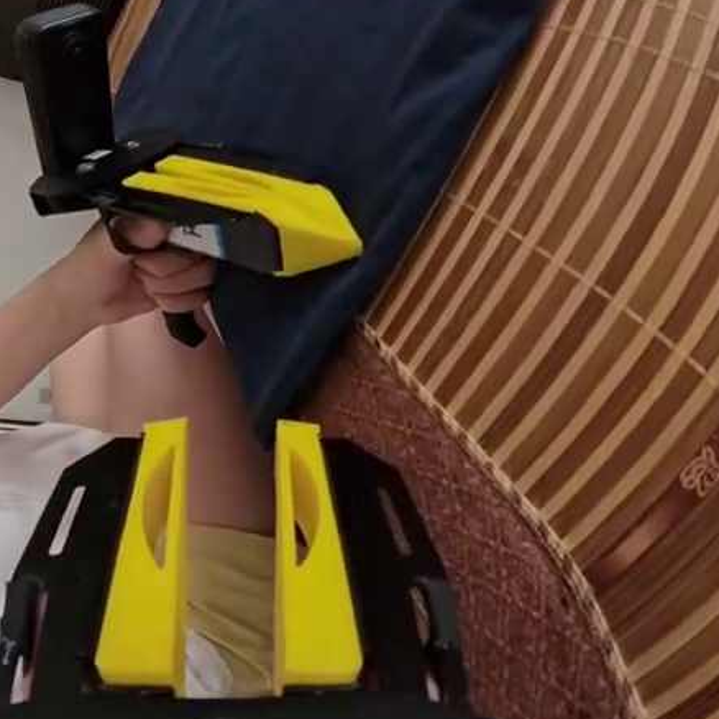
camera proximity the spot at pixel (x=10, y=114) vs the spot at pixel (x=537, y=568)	the spot at pixel (x=537, y=568)
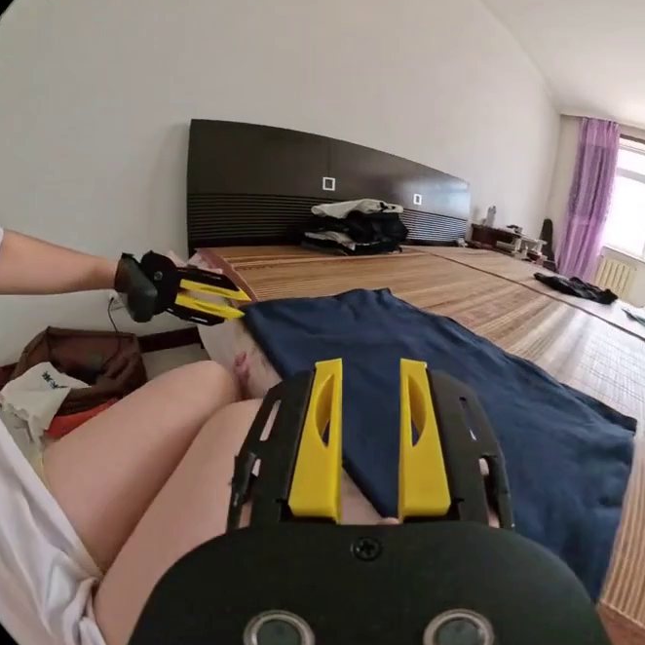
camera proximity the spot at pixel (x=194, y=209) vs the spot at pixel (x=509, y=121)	the spot at pixel (x=194, y=209)
